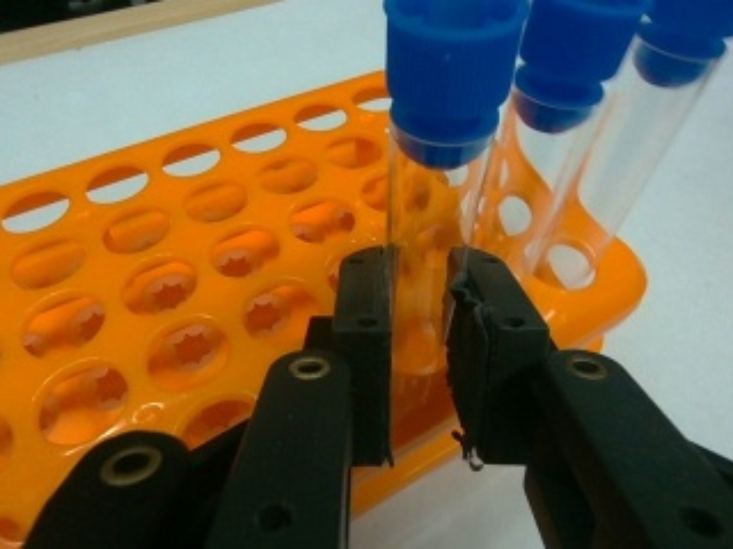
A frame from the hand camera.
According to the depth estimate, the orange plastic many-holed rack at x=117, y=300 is 12.0 centimeters from the camera.
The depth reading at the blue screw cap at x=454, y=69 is 4.9 centimeters.
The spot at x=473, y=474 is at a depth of 13.9 centimeters.
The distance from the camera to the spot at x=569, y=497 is 6.7 centimeters.
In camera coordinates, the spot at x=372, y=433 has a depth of 7.9 centimeters.
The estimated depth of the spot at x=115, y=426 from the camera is 10.0 centimeters.
